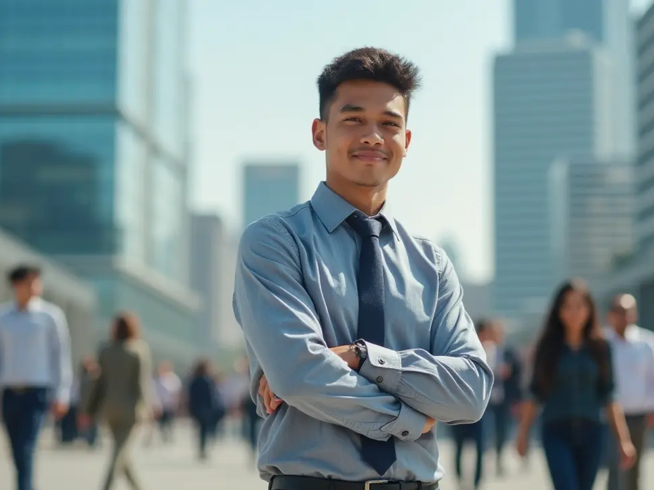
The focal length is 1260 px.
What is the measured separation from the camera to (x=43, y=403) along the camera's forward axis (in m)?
10.3

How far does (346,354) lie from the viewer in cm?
311

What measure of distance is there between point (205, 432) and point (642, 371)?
14991mm

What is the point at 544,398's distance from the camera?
864 cm

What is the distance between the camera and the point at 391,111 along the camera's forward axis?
3.30m

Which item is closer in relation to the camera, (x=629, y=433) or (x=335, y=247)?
(x=335, y=247)

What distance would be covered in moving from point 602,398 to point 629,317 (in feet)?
7.72

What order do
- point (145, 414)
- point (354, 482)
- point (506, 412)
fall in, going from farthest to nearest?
point (506, 412)
point (145, 414)
point (354, 482)

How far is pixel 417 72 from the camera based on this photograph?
3409mm

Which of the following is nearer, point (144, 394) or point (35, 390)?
point (35, 390)

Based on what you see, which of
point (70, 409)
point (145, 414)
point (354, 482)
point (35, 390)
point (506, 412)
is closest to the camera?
point (354, 482)

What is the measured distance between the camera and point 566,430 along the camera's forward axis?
27.9 ft

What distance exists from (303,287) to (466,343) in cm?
50

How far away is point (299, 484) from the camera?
10.2 feet

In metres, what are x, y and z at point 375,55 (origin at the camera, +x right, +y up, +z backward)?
(0.13, 0.50, -3.31)

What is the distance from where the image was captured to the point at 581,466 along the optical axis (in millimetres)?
8427

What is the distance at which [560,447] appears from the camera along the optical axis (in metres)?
8.44

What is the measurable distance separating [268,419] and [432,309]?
0.52 m

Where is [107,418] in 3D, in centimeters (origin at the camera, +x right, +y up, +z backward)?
(-219, -173, -1262)

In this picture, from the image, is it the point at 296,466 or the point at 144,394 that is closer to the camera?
the point at 296,466

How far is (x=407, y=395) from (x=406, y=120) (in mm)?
757

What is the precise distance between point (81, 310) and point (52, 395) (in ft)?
196

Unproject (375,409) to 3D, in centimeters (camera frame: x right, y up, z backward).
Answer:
(12, -40, -307)
